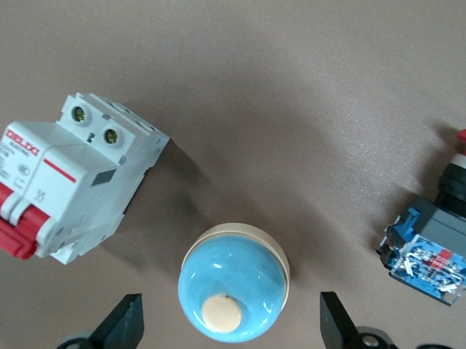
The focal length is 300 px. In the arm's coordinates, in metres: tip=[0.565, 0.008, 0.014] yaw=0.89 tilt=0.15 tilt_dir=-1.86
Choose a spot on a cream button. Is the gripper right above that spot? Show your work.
Cream button: pixel (221, 313)
Spot straight below the gripper: (231, 297)
Gap right in the picture: about -0.001 m
Gap up in the picture: about 0.002 m
Picture right, in the arm's axes = (cos(yaw), sin(yaw)) = (cos(0.89), sin(0.89)) = (0.629, 0.777)
Picture up, in the arm's axes = (-sin(yaw), cos(yaw)) = (-0.777, 0.629)
Move = gap right * picture right + gap up * picture up = -0.001 * (0.629, 0.777) + 0.002 * (-0.777, 0.629) = (-0.002, 0.000) m
New position = tip + move = (0.565, 0.008) + (-0.002, 0.000) = (0.563, 0.008) m
Distance to move = sqrt((-0.002)^2 + 0.000^2) = 0.002 m
Lined up (within 0.02 m)? 0.002 < 0.02, so yes
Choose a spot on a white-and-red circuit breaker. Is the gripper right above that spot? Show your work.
White-and-red circuit breaker: pixel (65, 187)
Spot straight below the gripper: (231, 297)
Gap right in the picture: about -0.054 m
Gap up in the picture: about 0.068 m
Picture right, in the arm's axes = (cos(yaw), sin(yaw)) = (cos(0.89), sin(0.89)) = (0.629, 0.777)
Picture up, in the arm's axes = (-sin(yaw), cos(yaw)) = (-0.777, 0.629)
Move = gap right * picture right + gap up * picture up = -0.054 * (0.629, 0.777) + 0.068 * (-0.777, 0.629) = (-0.087, 0.001) m
New position = tip + move = (0.565, 0.008) + (-0.087, 0.001) = (0.478, 0.009) m
Distance to move = sqrt((-0.087)^2 + 0.001^2) = 0.087 m
Lined up (within 0.02 m)? 0.087 >= 0.02, so no
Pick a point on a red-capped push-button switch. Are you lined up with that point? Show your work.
Red-capped push-button switch: pixel (449, 233)
Spot straight below the gripper: (231, 297)
Gap right in the picture: about 0.103 m
Gap up in the picture: about 0.042 m
Picture right, in the arm's axes = (cos(yaw), sin(yaw)) = (cos(0.89), sin(0.89)) = (0.629, 0.777)
Picture up, in the arm's axes = (-sin(yaw), cos(yaw)) = (-0.777, 0.629)
Move = gap right * picture right + gap up * picture up = 0.103 * (0.629, 0.777) + 0.042 * (-0.777, 0.629) = (0.032, 0.106) m
New position = tip + move = (0.565, 0.008) + (0.032, 0.106) = (0.597, 0.114) m
Distance to move = sqrt(0.032^2 + 0.106^2) = 0.111 m
Lined up (within 0.02 m)? 0.111 >= 0.02, so no
